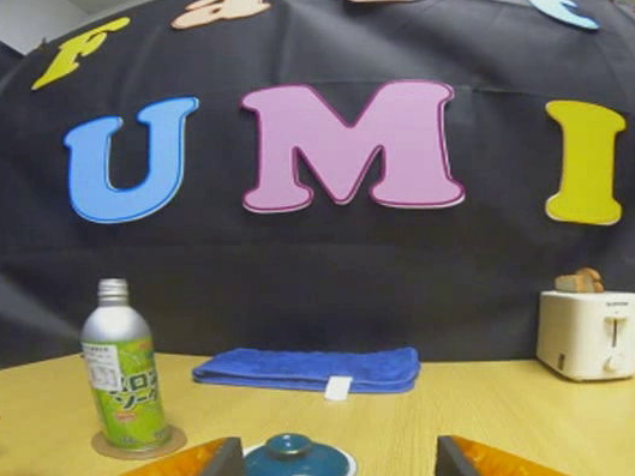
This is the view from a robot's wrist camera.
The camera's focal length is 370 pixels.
Depth reading at point (342, 305), in cm? Reply in plain English.
Close to 63.5 cm.

Depth reading at point (376, 223), in cm? Reply in plain English.
Close to 61.3 cm.

Depth reading at point (233, 91), in cm? Reply in plain English.
Close to 62.2 cm.

Depth reading at point (456, 95), in cm? Reply in plain English.
Close to 56.7 cm.

Depth reading at point (541, 203), in cm? Reply in plain English.
Close to 55.9 cm.

